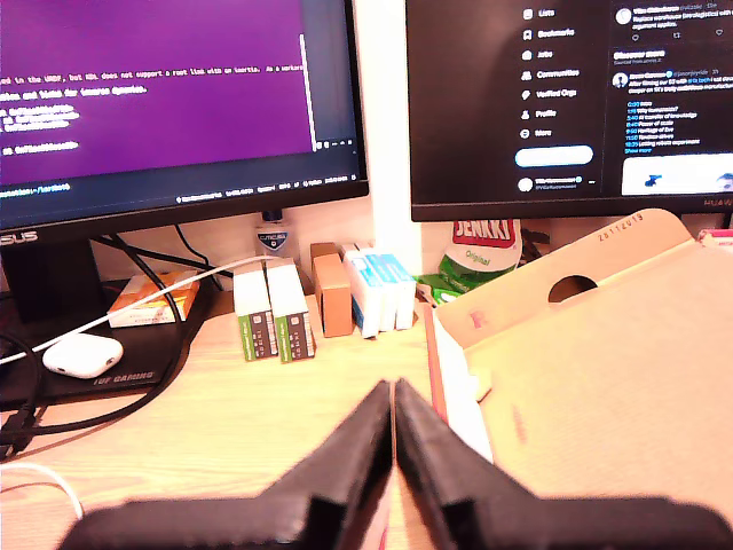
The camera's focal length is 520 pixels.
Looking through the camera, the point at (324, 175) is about 53.2 cm away.
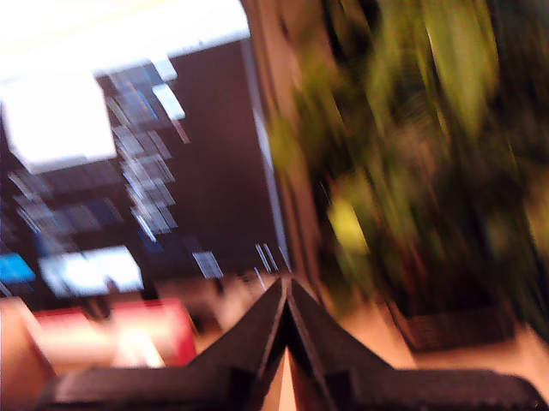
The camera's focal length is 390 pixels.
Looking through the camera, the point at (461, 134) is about 40.3 cm away.
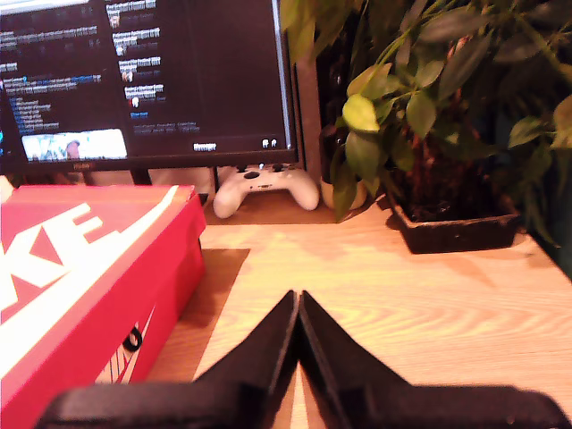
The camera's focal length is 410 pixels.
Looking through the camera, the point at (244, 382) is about 7.9 cm away.
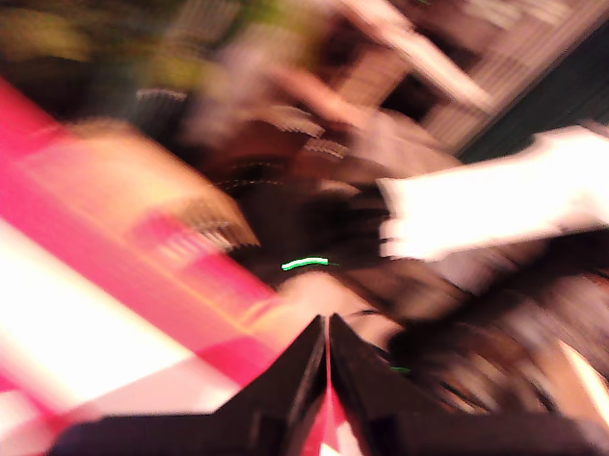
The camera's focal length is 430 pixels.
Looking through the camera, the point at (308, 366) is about 9.7 cm away.
